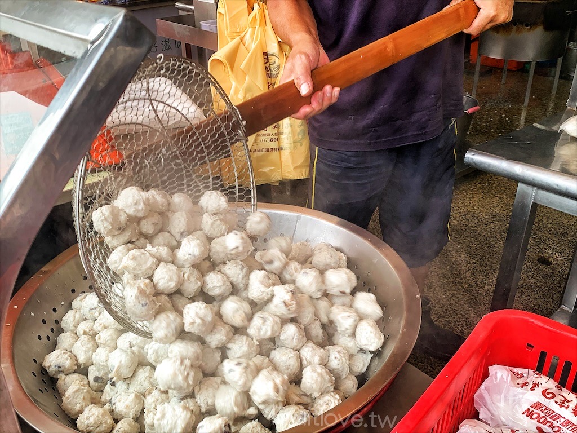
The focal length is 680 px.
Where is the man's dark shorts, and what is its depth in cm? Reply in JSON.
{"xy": [391, 191], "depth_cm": 185.6}
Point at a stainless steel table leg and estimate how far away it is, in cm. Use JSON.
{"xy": [514, 247], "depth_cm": 163.0}
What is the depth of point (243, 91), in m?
2.160
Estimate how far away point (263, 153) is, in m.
2.322
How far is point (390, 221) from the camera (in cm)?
190.2
